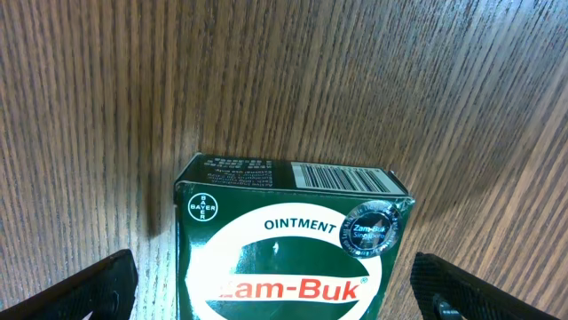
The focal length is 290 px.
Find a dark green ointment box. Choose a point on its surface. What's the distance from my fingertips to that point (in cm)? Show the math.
Where the fingertips would meet: pixel (280, 264), depth ~ 9.5 cm
Dark green ointment box: pixel (290, 226), depth ~ 7.7 cm
Forward = object depth - fingertip depth = 7.7 - 9.5 = -1.8 cm
Right of the fingertips ~ 0.3 cm
Down from the fingertips ~ -1.7 cm
Distance = sqrt(forward**2 + right**2 + down**2) = sqrt((-1.8)**2 + 0.3**2 + (-1.7)**2) = 2.5 cm
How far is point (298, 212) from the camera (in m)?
0.077
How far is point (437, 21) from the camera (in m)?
0.086
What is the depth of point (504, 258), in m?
0.116
